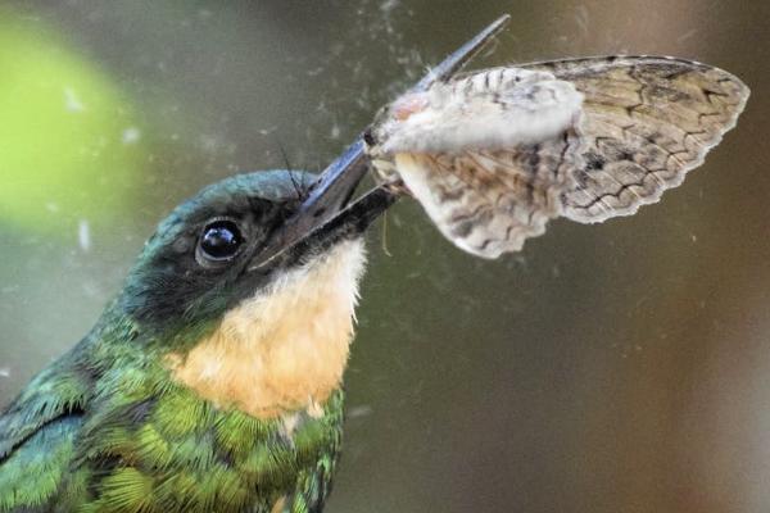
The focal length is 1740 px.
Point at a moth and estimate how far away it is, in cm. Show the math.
Location: (549, 141)
Opposite edges: (380, 176), (742, 107)
Size in the image = √((742 - 380)² + (176 - 107)²) = 369 px
True size ≈ 5.6 cm
Distance = focal length × true size / size in the image = 1740 × 5.6 / 369 = 26.4 cm
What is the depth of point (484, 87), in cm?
26.3
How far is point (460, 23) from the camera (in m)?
0.363
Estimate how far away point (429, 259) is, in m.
0.371
